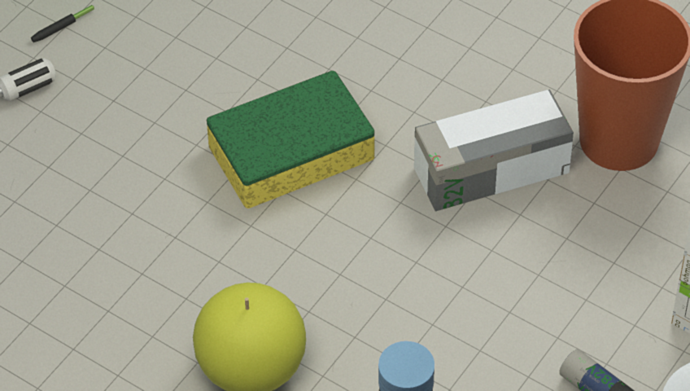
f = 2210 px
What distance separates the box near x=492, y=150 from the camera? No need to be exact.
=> approx. 5 ft
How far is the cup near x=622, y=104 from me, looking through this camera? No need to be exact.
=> approx. 5 ft
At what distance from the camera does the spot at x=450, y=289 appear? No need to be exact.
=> approx. 5 ft
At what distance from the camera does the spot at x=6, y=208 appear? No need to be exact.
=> approx. 5 ft
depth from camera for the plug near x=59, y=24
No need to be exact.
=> approx. 5 ft
